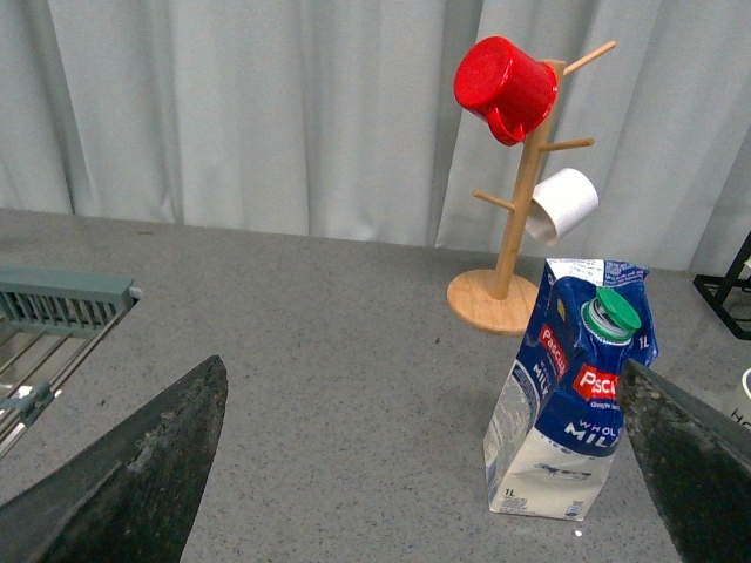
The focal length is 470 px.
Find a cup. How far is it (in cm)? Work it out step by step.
Position in the image: (565, 198)
Edges: (539, 184), (576, 226)
Span in pixels = √((576 - 539)² + (226 - 184)²) = 56 px
Actual span ≈ 6.3 cm
Depth = focal length × actual span / span in pixels = 470 × 6.3 / 56 = 52.9 cm
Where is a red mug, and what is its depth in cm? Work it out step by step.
Position in the image: (509, 88)
Edges: (468, 52), (541, 120)
Span in pixels = √((541 - 468)² + (120 - 52)²) = 100 px
Actual span ≈ 9.2 cm
Depth = focal length × actual span / span in pixels = 470 × 9.2 / 100 = 43.2 cm
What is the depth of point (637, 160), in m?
0.631
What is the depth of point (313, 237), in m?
0.729
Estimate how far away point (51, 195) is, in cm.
73.4
